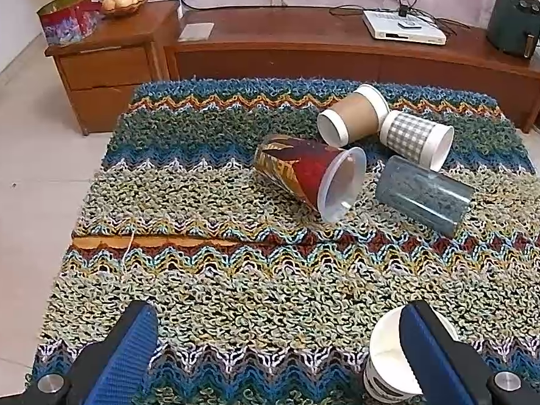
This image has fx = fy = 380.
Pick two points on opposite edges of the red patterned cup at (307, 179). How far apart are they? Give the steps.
Actual span ≈ 12.6 cm
Edge pixels: (257, 172), (361, 188)
Span in pixels = √((361 - 257)² + (188 - 172)²) = 105 px
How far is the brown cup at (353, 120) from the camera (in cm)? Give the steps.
Actual span ≈ 6.1 cm
Edge pixels: (340, 99), (365, 138)
Span in pixels = √((365 - 340)² + (138 - 99)²) = 46 px
Depth = focal length · actual span / span in pixels = 380 · 6.1 / 46 = 50.4 cm
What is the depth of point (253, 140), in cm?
52.3
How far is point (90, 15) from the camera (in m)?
1.201
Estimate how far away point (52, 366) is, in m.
0.318
